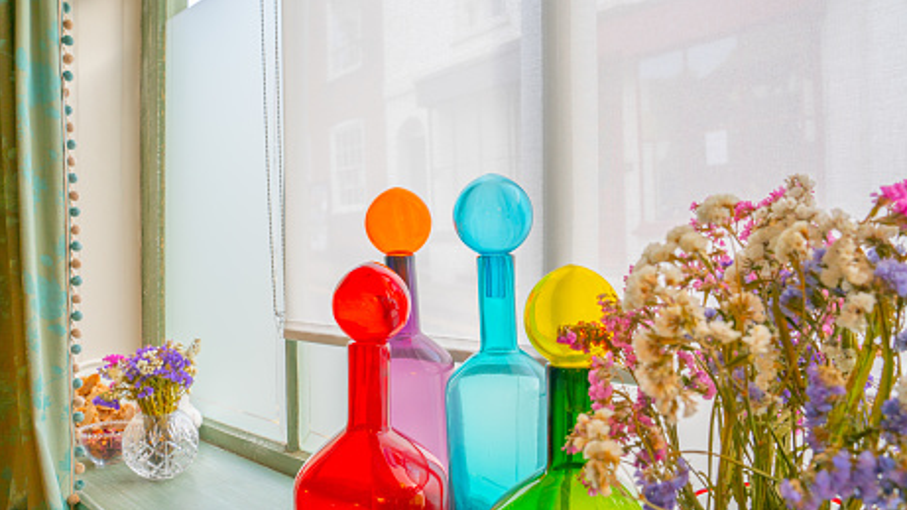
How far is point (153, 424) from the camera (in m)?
1.536
